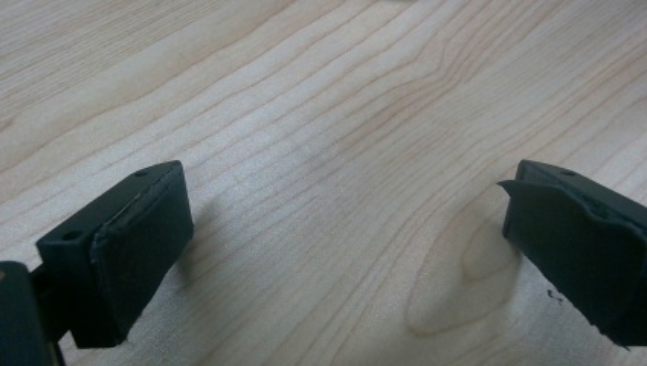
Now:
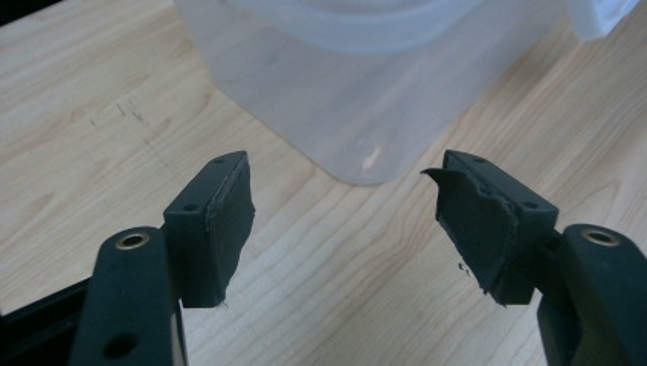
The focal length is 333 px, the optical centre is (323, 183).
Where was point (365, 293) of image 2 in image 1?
[384, 126]
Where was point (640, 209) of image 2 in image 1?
out of view
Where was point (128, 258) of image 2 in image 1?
on the gripper
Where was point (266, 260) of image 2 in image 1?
[246, 75]
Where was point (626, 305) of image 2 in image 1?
on the gripper
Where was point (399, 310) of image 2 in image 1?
[430, 150]
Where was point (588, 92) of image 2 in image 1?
out of view
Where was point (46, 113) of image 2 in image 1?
out of view
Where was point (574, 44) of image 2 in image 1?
out of view
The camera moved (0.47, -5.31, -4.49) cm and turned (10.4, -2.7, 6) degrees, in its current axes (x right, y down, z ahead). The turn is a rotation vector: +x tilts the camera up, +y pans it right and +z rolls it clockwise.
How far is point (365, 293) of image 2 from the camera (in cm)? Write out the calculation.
In image 1: (384, 126)
Lens distortion: small
Without the rotation = (384, 126) rotated by (-10.4, 2.7, -6) degrees = (396, 180)
Parallax in y = 180 - 293 = -113 px
Pixels from centre = 180 - 183 = -3 px
Depth = (focal length * move down - pixels from centre * move ahead) / parallax = (333 * (-5.31) - (-3) * (-4.49)) / (-113) = (-1768.23 - 13.47) / (-113) = -1781.7 / (-113) = 15.8 cm
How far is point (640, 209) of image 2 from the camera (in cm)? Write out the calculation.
In image 1: out of view, so can't triangulate
Estimated depth ≈ 16.7 cm
